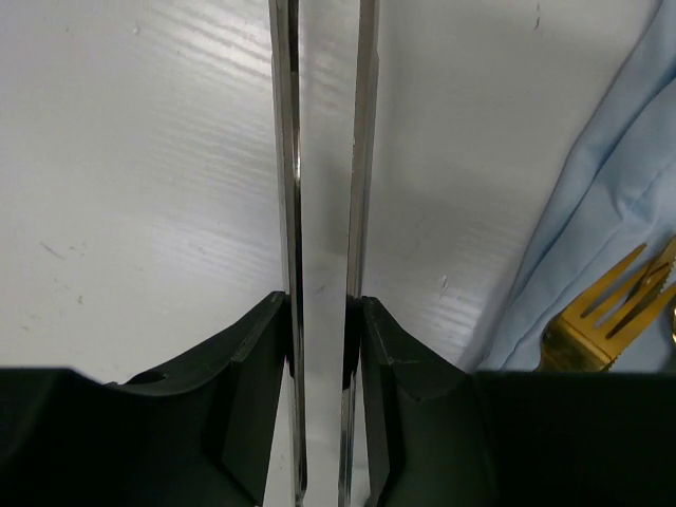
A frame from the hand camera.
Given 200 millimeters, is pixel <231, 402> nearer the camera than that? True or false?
true
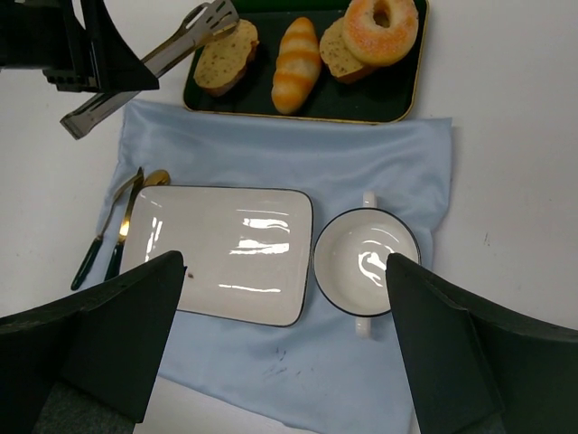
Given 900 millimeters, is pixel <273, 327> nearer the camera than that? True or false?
true
